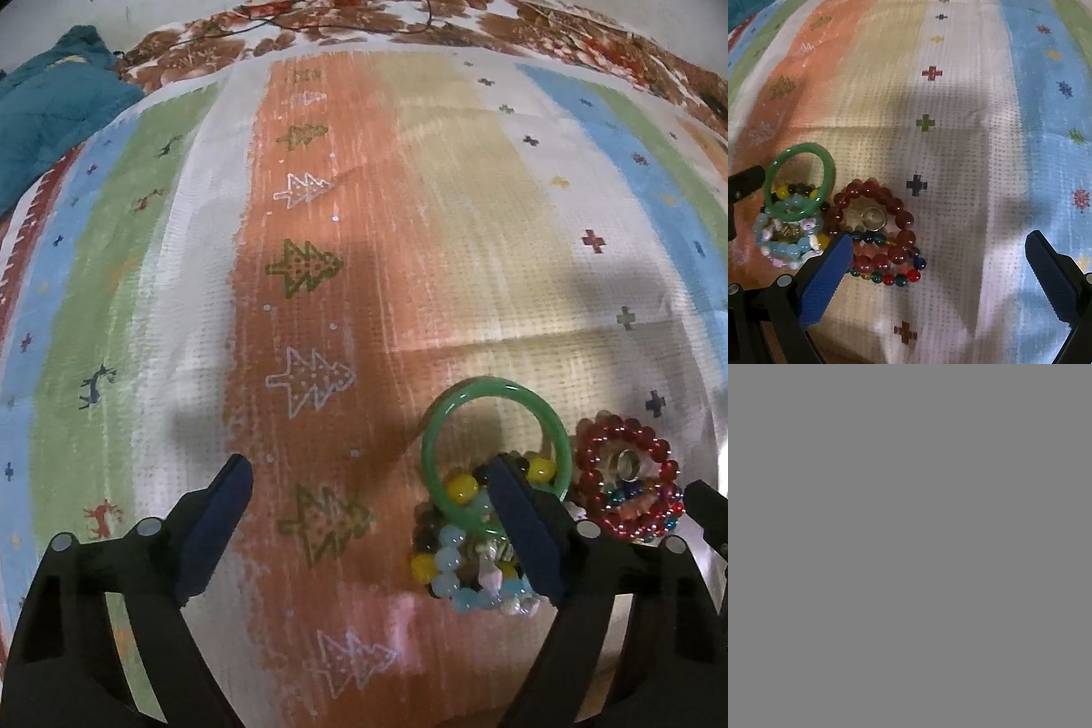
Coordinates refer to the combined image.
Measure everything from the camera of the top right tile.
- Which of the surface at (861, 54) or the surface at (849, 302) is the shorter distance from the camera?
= surface at (849, 302)
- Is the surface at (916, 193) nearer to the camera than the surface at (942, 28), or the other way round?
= surface at (916, 193)
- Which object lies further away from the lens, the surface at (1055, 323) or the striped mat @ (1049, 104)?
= striped mat @ (1049, 104)
